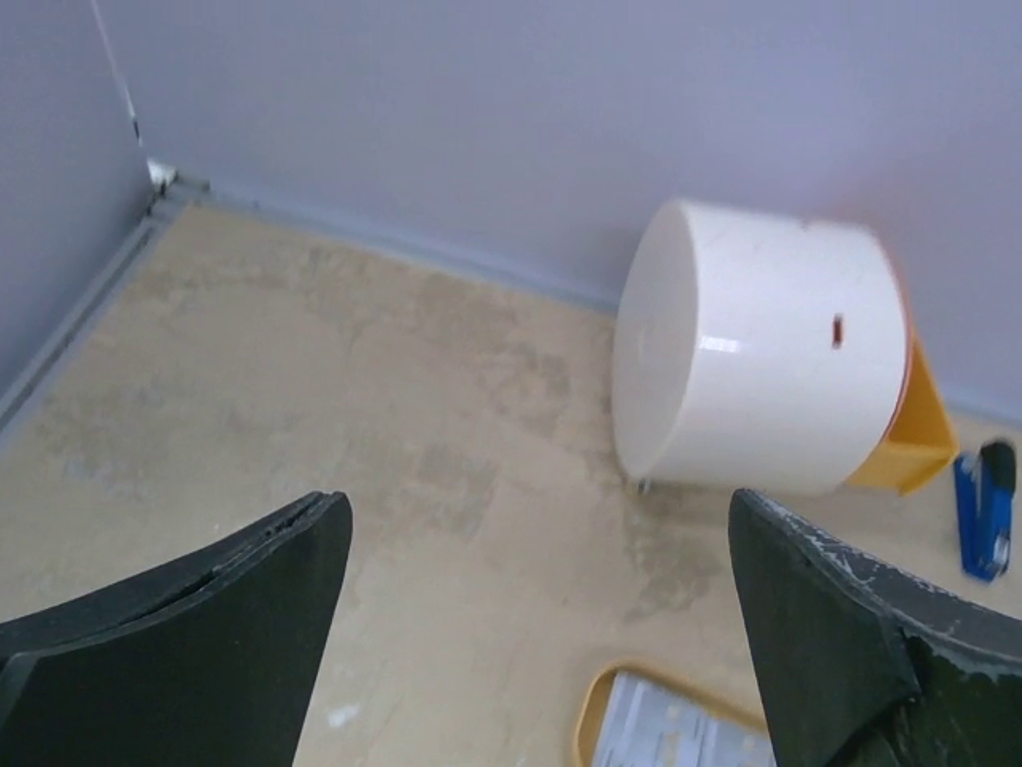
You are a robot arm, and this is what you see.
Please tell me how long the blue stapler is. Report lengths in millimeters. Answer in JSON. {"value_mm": 147}
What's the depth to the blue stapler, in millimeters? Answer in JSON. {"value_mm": 706}
